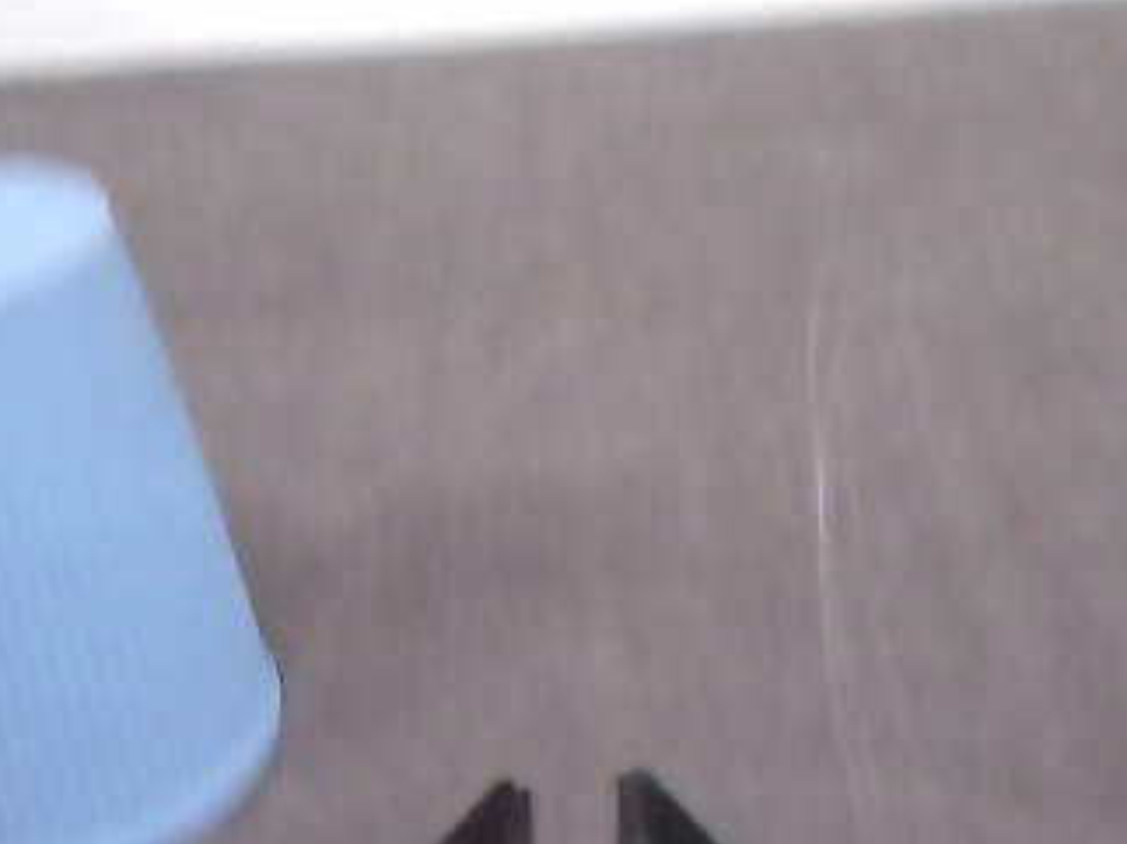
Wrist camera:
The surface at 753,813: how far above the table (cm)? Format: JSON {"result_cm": 0.0}
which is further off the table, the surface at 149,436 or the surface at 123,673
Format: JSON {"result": "surface at 149,436"}
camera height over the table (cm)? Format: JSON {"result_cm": 20.6}
